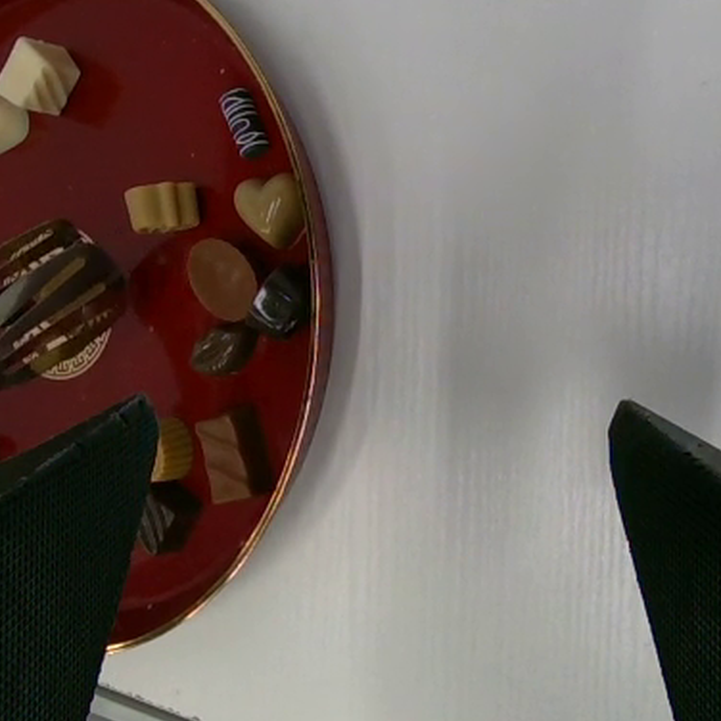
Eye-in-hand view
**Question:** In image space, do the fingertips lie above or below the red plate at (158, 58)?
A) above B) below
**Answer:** B) below

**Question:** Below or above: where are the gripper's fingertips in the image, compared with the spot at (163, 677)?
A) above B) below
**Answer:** A) above

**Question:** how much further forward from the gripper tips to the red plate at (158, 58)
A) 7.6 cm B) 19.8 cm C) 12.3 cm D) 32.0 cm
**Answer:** B) 19.8 cm

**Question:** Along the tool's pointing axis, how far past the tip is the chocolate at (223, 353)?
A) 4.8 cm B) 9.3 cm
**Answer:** B) 9.3 cm

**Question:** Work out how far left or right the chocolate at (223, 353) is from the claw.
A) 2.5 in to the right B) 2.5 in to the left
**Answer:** B) 2.5 in to the left

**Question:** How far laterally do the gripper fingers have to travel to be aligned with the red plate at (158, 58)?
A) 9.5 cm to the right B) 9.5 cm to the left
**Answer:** B) 9.5 cm to the left

